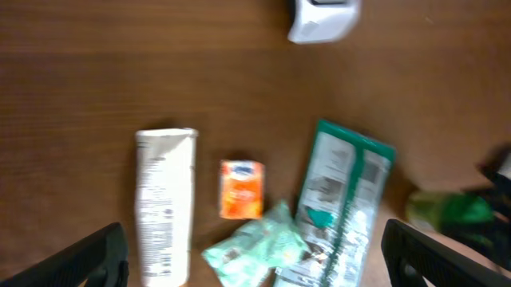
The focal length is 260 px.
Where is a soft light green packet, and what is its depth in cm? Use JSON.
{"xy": [265, 246], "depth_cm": 33.5}
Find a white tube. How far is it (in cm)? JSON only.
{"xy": [165, 150], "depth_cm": 31.8}
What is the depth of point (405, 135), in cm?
44.0
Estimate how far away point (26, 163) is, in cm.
30.8
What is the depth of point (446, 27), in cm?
47.7
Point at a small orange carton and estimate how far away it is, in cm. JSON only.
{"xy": [242, 172], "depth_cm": 34.2}
